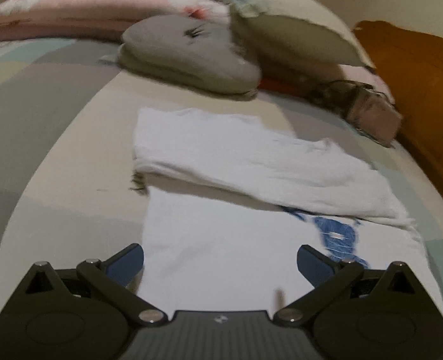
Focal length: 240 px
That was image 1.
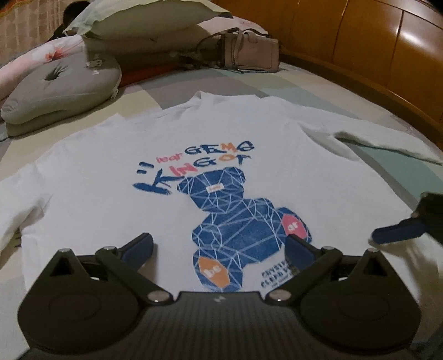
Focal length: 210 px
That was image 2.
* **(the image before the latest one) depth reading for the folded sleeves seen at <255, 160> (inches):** 11.6
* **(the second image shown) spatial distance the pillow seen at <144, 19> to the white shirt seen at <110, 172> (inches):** 17.8
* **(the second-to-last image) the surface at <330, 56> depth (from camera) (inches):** 21.8
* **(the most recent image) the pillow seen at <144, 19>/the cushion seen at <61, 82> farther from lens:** pillow
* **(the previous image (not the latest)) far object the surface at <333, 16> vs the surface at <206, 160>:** surface at <333, 16>
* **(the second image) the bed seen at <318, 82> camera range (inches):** 24.1
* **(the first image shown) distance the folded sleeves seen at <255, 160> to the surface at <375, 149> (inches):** 19.1
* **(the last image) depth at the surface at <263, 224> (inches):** 6.7
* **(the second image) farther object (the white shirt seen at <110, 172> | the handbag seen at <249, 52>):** handbag
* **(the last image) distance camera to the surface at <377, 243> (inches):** 6.0
